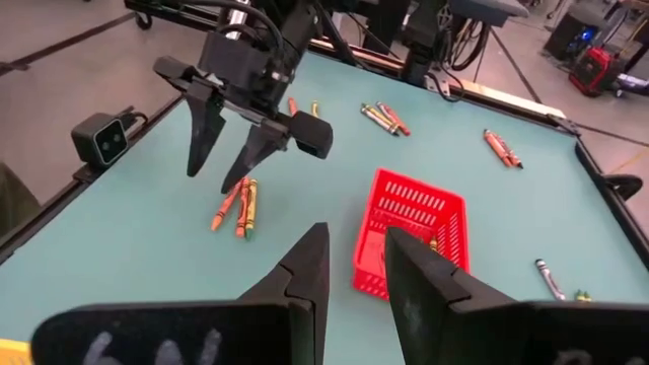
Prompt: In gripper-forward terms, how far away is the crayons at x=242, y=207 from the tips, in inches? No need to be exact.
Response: 10 inches more.

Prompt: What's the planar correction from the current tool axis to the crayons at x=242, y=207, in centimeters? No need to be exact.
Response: Shift 11 centimeters left and 10 centimeters down.

